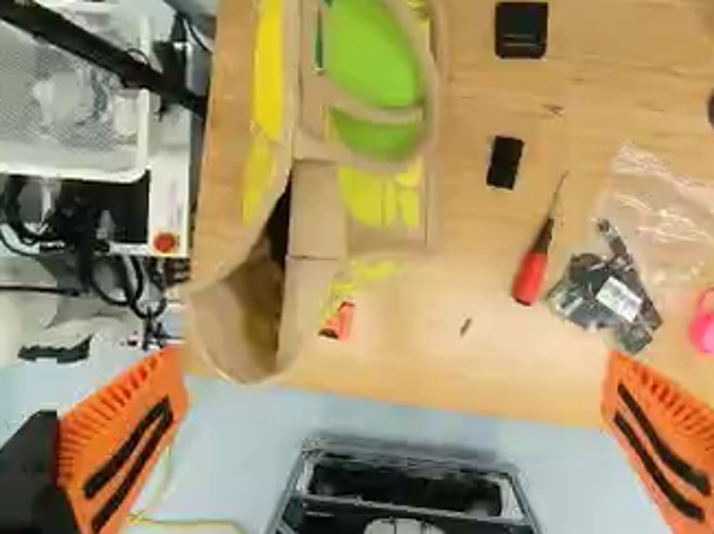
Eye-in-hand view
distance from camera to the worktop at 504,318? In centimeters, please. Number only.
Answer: 64.4
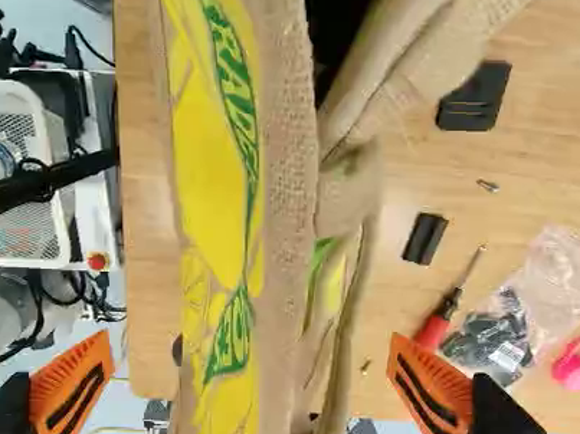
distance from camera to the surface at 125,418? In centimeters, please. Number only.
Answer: 134.8
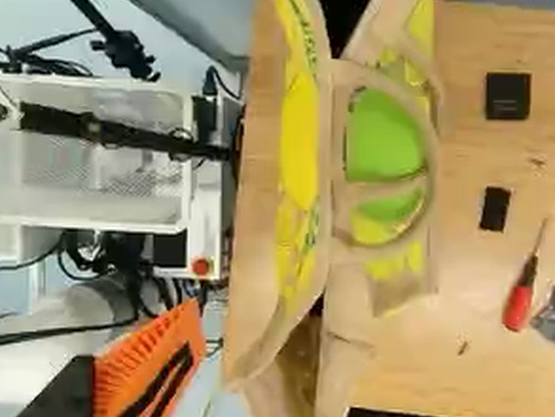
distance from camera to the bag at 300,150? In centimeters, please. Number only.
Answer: 53.8
